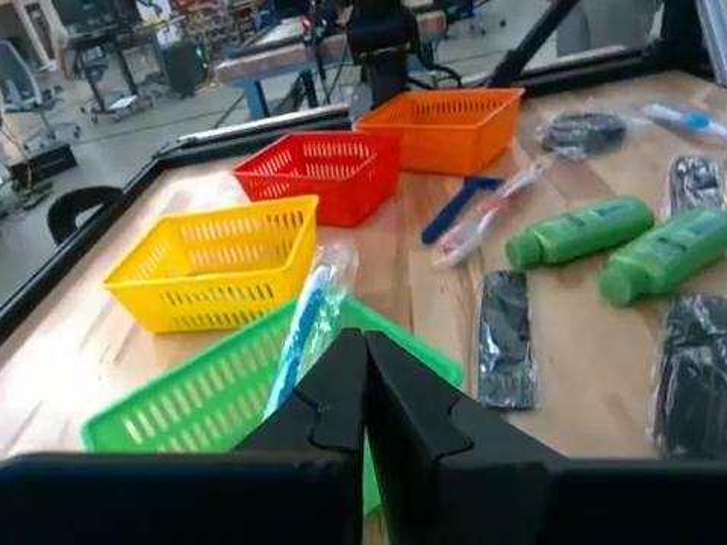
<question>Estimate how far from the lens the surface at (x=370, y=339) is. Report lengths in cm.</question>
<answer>9.9 cm</answer>
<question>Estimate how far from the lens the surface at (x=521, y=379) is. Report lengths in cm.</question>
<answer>27.4 cm</answer>
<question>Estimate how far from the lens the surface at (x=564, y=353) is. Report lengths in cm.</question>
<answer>28.8 cm</answer>
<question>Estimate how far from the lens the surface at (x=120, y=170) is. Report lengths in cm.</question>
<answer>313.7 cm</answer>
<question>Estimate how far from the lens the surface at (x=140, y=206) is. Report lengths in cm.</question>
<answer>62.6 cm</answer>
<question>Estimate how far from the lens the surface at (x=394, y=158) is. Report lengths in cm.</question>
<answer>49.7 cm</answer>
